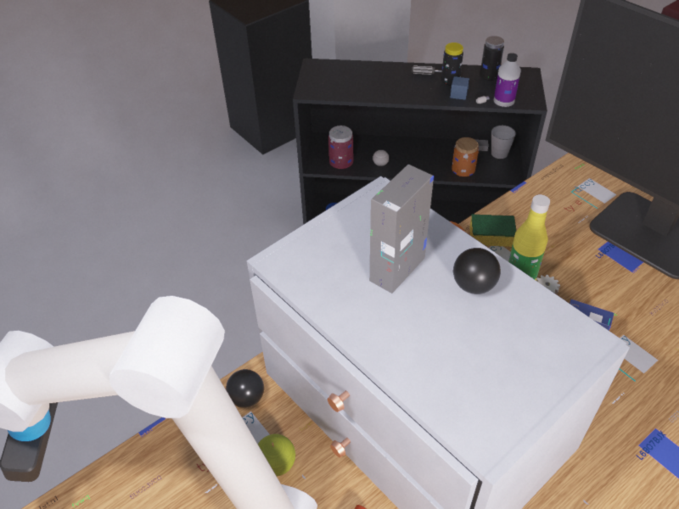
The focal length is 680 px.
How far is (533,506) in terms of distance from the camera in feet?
3.51

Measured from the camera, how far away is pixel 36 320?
7.936ft

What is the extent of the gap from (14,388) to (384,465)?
0.52 meters

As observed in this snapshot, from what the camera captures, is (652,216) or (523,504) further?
(652,216)

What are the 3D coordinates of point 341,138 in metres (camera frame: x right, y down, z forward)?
(0.007, -0.398, 2.343)

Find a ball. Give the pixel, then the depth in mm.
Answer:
[476,271], 937 mm

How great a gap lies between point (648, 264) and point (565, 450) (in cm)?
53.3

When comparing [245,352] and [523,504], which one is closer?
[523,504]

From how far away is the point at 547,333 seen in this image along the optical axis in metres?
0.94

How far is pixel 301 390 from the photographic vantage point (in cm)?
112.2

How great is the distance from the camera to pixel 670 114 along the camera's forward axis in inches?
50.21

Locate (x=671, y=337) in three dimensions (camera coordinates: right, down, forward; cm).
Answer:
(62.4, 15.5, 128.0)

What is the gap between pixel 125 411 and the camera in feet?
7.11

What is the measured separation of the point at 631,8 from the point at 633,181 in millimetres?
360

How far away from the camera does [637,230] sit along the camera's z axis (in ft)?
4.77

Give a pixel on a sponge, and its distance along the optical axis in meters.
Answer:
[493, 229], 1.428 meters

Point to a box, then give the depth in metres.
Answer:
(399, 227), 0.896 metres

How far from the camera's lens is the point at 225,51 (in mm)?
2799

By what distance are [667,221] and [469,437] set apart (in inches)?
32.96
